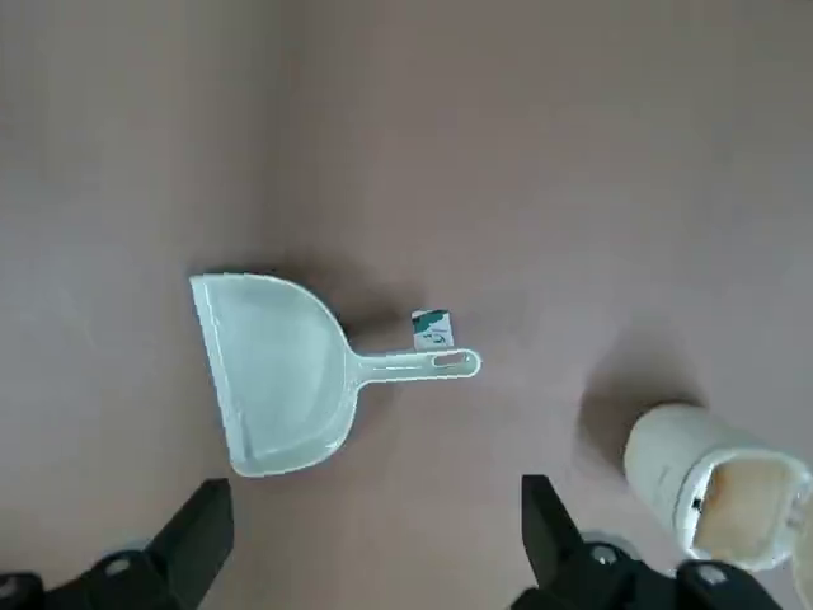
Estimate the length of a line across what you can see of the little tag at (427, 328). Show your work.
Real span ≈ 4.3 cm
Endpoints: (413, 330), (451, 327)
Span in the image = √((451 − 413)² + (330 − 327)²) = 38 px
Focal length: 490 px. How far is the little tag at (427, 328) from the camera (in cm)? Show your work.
Depth = focal length × real span ÷ span in the image = 490 × 4.3 ÷ 38 = 55.4 cm
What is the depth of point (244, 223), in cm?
53.1
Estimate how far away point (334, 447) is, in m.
0.538
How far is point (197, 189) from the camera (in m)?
0.522
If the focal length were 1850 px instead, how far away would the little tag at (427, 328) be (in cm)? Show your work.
Depth = focal length × real span ÷ span in the image = 1850 × 4.3 ÷ 38 = 209.3 cm
